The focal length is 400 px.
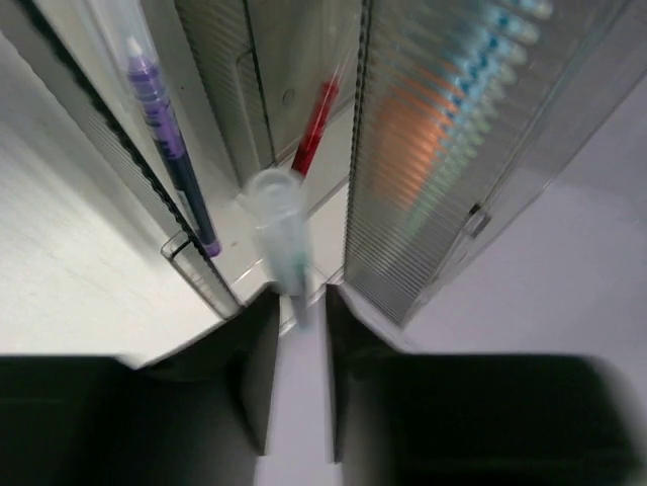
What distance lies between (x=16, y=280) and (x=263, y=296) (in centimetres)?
16.2

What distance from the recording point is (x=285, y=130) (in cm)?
19.6

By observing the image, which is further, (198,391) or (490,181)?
(490,181)

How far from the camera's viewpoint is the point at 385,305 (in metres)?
0.238

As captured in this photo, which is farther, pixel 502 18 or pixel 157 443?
pixel 502 18

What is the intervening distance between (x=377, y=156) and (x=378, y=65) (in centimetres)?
3.6

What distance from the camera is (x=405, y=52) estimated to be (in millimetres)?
104

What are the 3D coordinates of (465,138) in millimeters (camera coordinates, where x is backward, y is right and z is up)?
(-110, 42, 30)

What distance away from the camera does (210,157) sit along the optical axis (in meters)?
0.261

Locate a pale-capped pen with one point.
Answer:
(274, 218)

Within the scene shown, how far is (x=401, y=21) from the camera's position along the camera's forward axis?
9.8 cm

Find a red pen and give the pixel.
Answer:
[315,127]

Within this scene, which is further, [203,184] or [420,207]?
[203,184]

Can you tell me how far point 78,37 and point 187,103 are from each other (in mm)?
67

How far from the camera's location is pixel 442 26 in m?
0.092

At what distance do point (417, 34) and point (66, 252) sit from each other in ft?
0.694

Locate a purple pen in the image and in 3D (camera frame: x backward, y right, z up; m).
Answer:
[167,142], at (-0.134, -0.050, 0.035)

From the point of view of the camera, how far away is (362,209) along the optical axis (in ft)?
0.586

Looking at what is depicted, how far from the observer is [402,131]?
0.412 feet

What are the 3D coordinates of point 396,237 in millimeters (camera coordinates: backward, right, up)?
(-174, 35, 4)
